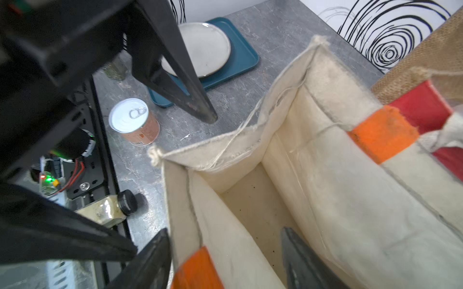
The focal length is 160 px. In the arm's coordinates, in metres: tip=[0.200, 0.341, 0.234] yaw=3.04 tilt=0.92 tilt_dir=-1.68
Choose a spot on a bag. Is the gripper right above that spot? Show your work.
Bag: at (330, 171)
Spot straight below the gripper: (225, 231)
Error right in the picture ≈ 0.098 m
Error up in the picture ≈ 0.051 m
Picture right, in the arm's axes = (cos(yaw), sin(yaw)) = (cos(3.04), sin(3.04)) = (-0.995, 0.101)
Picture up, in the arm's axes = (-sin(yaw), cos(yaw)) = (-0.101, -0.995)
Move = error right × picture right + error up × picture up = 0.098 × (-0.995, 0.101) + 0.051 × (-0.101, -0.995) = (-0.103, -0.041) m
Target = tip + move = (0.200, 0.341) + (-0.103, -0.041) = (0.097, 0.300) m
Distance to move = √((-0.103)² + (-0.041)²) = 0.111 m
Lined up (within 0.02 m)? 0.111 ≥ 0.02, so no
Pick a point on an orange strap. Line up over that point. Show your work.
Orange strap: at (384, 134)
Spot straight below the gripper: (225, 231)
Error right in the picture ≈ 0.114 m
Error up in the picture ≈ 0.062 m
Picture right, in the arm's axes = (cos(yaw), sin(yaw)) = (cos(3.04), sin(3.04)) = (-0.995, 0.101)
Picture up, in the arm's axes = (-sin(yaw), cos(yaw)) = (-0.101, -0.995)
Move = error right × picture right + error up × picture up = 0.114 × (-0.995, 0.101) + 0.062 × (-0.101, -0.995) = (-0.120, -0.050) m
Target = tip + move = (0.200, 0.341) + (-0.120, -0.050) = (0.080, 0.291) m
Distance to move = √((-0.120)² + (-0.050)²) = 0.130 m
Already lined up (within 0.02 m)? 0.130 ≥ 0.02, so no
